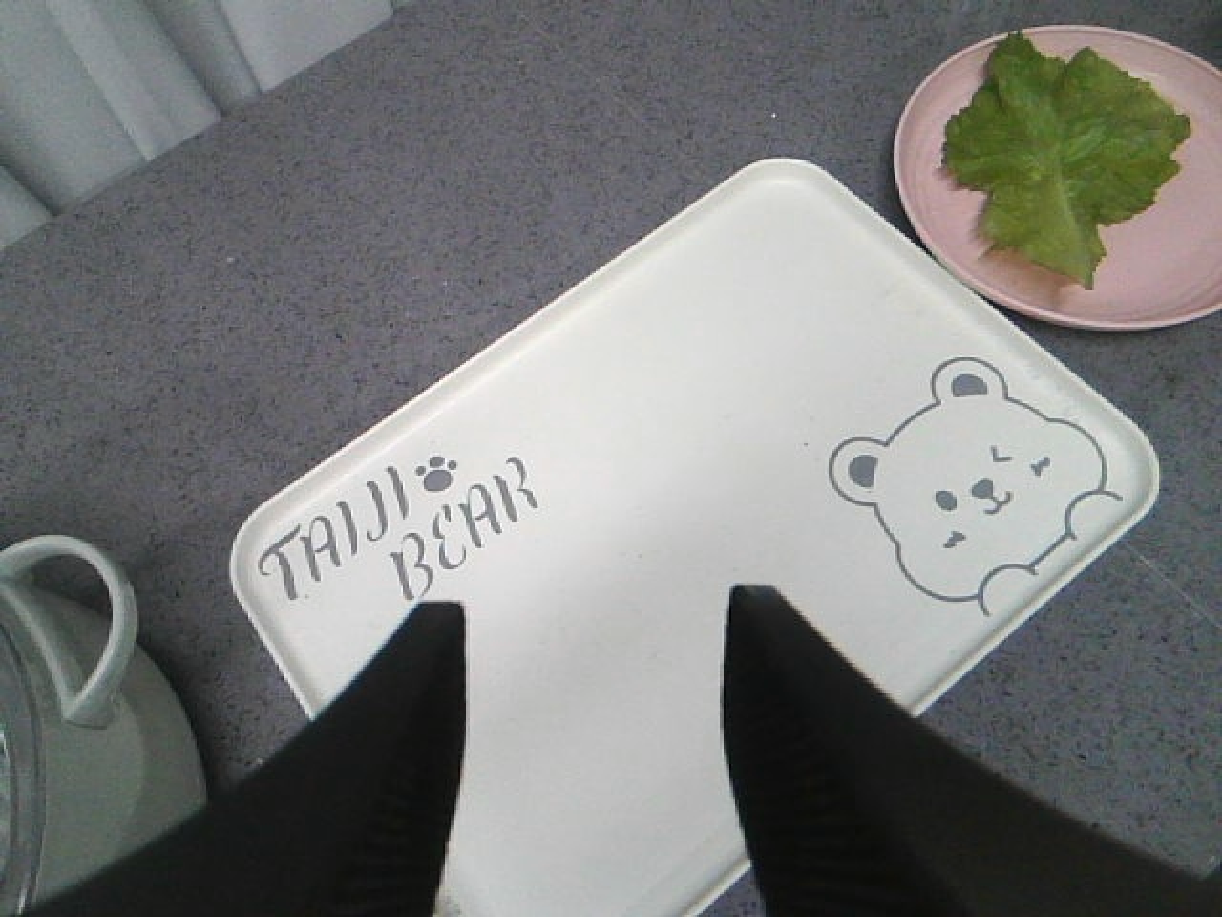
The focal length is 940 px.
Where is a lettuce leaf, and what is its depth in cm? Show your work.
Position in the image: (1066, 142)
Edges: (972, 102), (1142, 209)
Size in the image = √((1142 − 972)² + (209 − 102)²) = 201 px
Actual size ≈ 10.6 cm
Depth = focal length × actual size / size in the image = 940 × 10.6 / 201 = 49.6 cm
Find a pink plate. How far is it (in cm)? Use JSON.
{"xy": [1159, 272], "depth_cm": 48.7}
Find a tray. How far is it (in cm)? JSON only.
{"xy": [774, 400], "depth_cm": 47.5}
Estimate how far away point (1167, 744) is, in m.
0.39
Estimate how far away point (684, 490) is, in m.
0.46
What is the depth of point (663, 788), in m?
0.40
